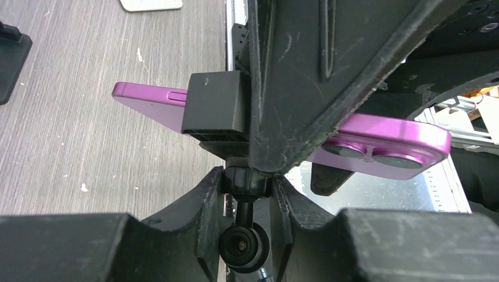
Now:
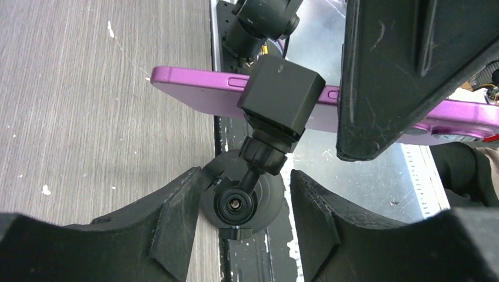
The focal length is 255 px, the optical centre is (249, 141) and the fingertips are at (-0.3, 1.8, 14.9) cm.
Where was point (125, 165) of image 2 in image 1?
[146, 169]
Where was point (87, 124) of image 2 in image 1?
[117, 135]
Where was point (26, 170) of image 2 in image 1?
[70, 171]
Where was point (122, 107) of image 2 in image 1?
[146, 120]
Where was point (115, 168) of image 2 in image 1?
[138, 171]
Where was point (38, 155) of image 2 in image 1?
[79, 159]
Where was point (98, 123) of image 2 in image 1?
[126, 133]
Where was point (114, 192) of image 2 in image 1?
[137, 191]
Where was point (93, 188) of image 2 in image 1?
[120, 188]
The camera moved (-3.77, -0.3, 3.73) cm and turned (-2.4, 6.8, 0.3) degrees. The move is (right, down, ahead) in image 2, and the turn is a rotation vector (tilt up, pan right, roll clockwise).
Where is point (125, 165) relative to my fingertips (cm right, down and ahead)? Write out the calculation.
Same point in image 1: (146, 169)
Lens distortion: small, but the parallax is too slight for a reliable depth
Estimated depth: about 30.9 cm
Right of the camera: about -15.2 cm
Down from the camera: about 3.0 cm
Offset = (right, down, depth) - fingertips = (-15.2, 3.0, 30.9) - (-0.3, 1.8, 14.9) = (-14.9, 1.2, 16.0) cm
If I closed now, would that point be between the fingertips? no
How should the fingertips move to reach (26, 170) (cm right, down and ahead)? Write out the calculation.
Same point in image 1: (70, 171)
Lens distortion: small
With the camera's turn undone = (70, 171) rotated by (2.4, -6.8, -0.3) degrees = (22, 164)
Parallax in y = 164 - 170 = -6 px, too small to triangulate
Estimated depth: about 26.3 cm
Right of the camera: about -23.3 cm
Down from the camera: about 3.0 cm
Offset = (right, down, depth) - fingertips = (-23.3, 3.0, 26.3) - (-0.3, 1.8, 14.9) = (-23.0, 1.2, 11.4) cm
If I closed now, would that point be between the fingertips? no
